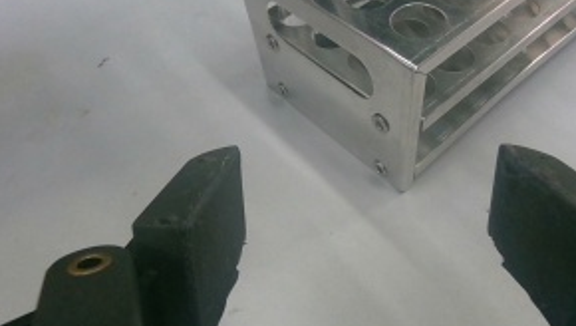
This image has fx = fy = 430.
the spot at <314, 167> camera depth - 20.5 cm
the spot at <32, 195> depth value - 22.1 cm
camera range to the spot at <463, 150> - 19.8 cm
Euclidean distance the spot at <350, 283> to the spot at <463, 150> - 8.5 cm
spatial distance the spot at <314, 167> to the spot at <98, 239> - 10.2 cm
